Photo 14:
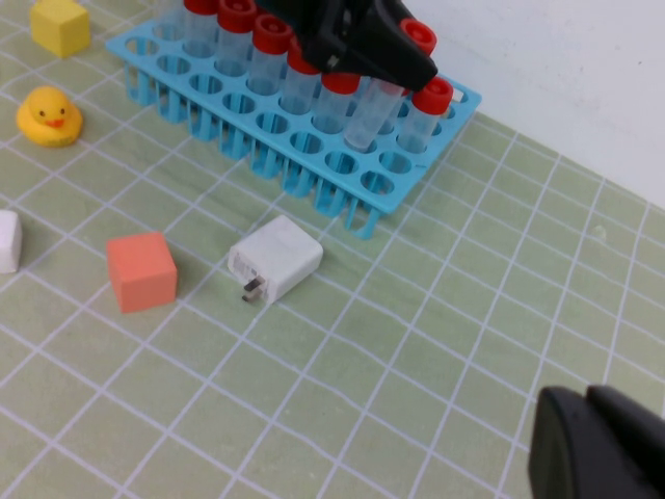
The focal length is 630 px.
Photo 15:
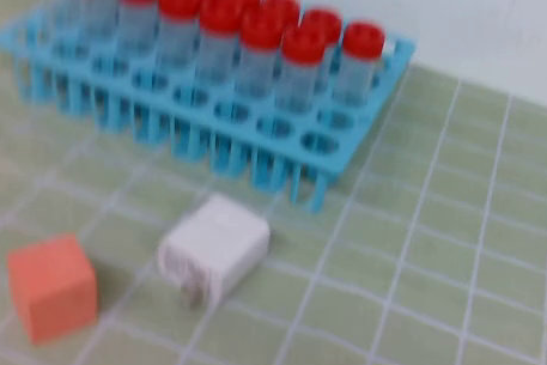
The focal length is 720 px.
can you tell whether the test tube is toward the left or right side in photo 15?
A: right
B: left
A
